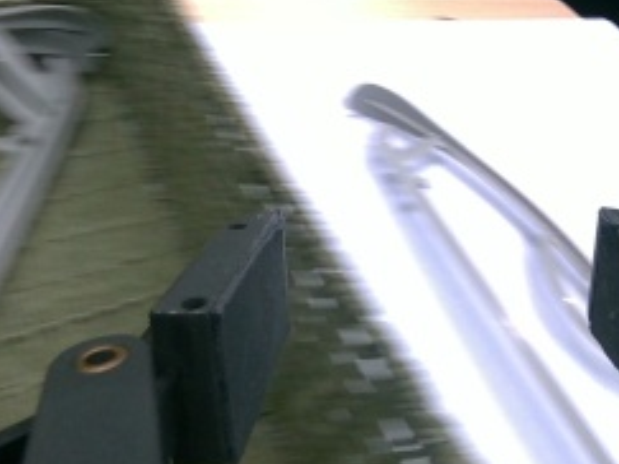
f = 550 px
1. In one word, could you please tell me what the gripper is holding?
Nothing
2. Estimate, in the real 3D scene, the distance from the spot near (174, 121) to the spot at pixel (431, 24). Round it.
0.36 m
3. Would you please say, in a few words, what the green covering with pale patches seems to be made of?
Woven fabric
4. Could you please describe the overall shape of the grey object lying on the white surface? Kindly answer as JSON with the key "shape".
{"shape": "long and narrow, with a rounded end"}
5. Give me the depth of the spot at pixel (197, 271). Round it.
0.08 m
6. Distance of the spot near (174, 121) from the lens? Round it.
0.26 m
